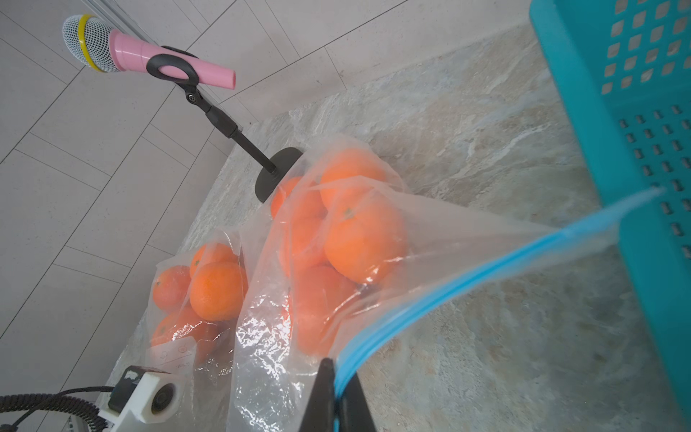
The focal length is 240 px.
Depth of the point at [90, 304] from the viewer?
About 529 mm.

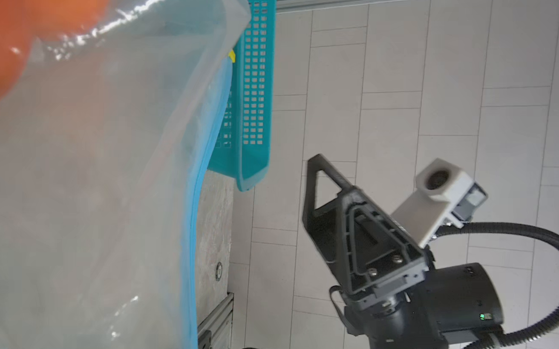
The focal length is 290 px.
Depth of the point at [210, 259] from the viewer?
About 531 mm.

